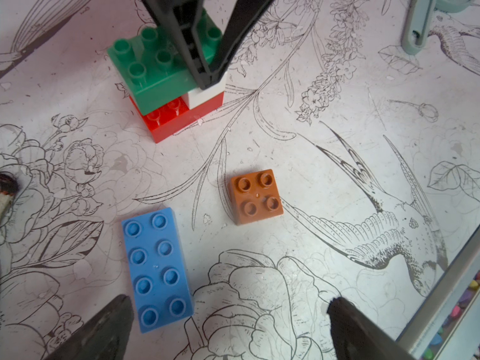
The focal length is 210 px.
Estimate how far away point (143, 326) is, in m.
0.125
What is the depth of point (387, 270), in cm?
17.5
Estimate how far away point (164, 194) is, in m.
0.164
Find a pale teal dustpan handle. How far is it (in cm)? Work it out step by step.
Pixel: (413, 44)
Opposite edges: (406, 23), (429, 28)
Size in pixels = sqrt((429 - 406)^2 + (28 - 23)^2) = 24 px
Actual size ≈ 2.5 cm
Distance from the camera = focal length * actual size / size in pixels = 210 * 2.5 / 24 = 21.9 cm
